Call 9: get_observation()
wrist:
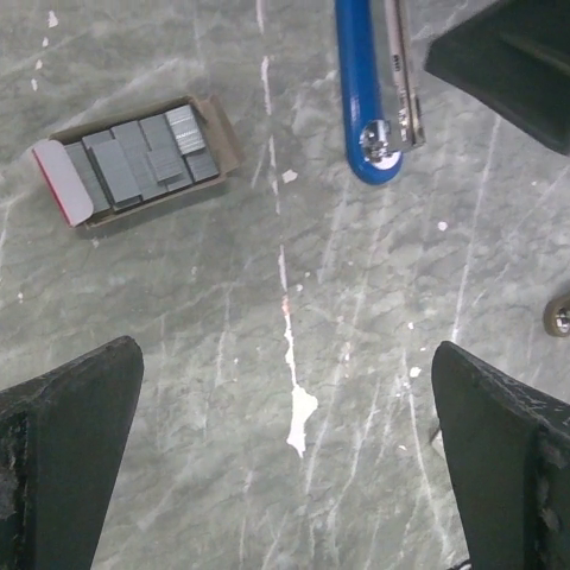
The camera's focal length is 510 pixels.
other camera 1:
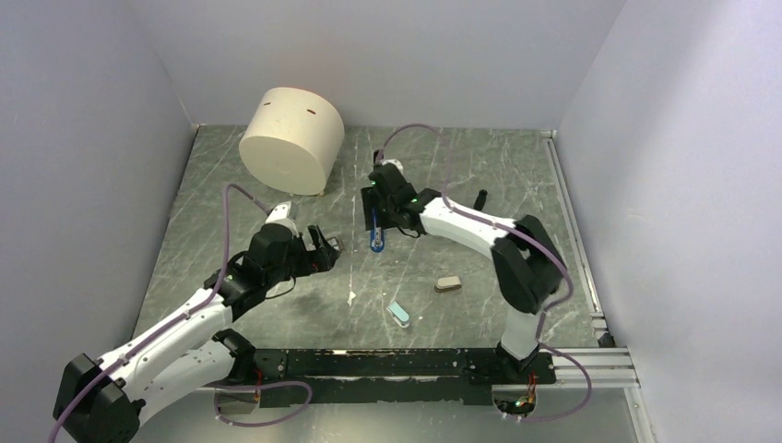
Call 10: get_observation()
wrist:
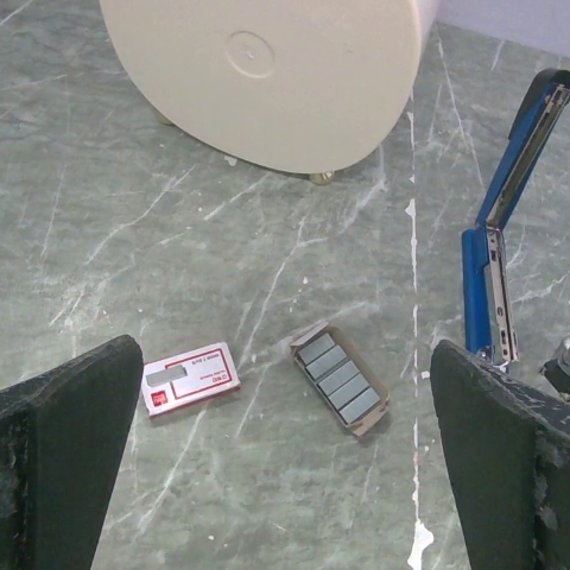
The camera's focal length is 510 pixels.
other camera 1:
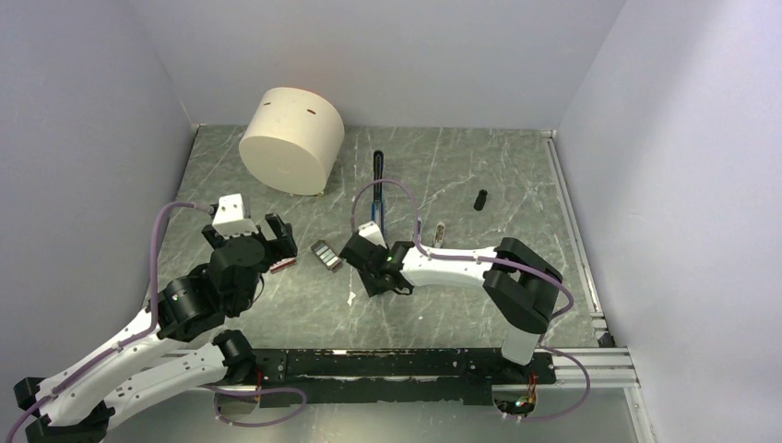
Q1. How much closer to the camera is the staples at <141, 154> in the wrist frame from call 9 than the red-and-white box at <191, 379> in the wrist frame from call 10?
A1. 13.9 cm

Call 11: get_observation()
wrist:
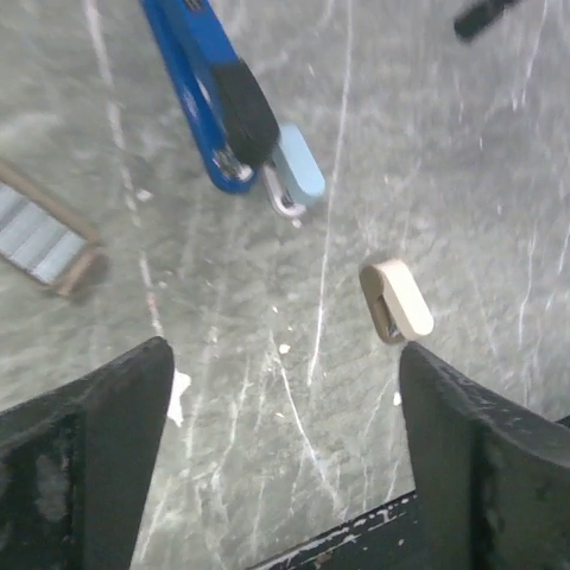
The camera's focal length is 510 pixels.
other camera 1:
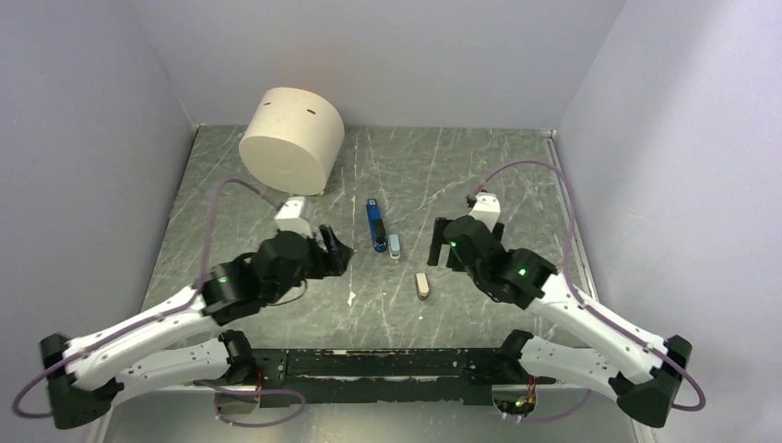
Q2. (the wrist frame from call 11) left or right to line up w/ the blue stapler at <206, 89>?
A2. Left

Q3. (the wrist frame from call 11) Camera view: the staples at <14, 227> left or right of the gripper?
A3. Left

